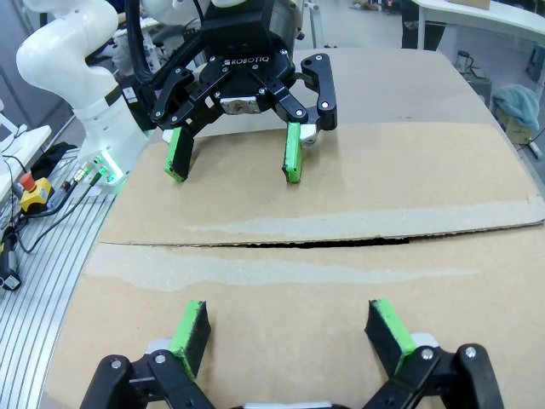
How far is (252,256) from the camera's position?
0.19 meters

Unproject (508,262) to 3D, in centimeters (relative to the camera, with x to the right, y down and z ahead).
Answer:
(14.3, 3.1, 14.6)

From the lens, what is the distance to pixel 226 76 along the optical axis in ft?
0.77

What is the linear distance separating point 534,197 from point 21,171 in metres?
0.99

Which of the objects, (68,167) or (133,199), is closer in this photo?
(133,199)

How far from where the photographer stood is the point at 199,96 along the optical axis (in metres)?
0.23

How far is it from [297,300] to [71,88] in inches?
21.73

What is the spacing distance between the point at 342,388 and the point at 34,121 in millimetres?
3495

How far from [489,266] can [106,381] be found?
0.20 meters

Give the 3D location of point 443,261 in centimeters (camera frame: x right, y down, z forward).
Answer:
(10.2, 3.0, 16.4)

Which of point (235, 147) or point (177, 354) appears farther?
point (235, 147)

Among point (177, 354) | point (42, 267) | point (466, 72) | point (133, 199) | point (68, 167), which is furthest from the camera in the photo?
point (466, 72)

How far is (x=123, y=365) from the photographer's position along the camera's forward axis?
89mm

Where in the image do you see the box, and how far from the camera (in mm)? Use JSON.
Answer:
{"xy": [426, 188], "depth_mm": 200}

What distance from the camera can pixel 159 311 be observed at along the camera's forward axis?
16.9 centimetres

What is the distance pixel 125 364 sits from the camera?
0.293 ft

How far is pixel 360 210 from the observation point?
0.20m

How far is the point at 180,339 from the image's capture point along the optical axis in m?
0.11
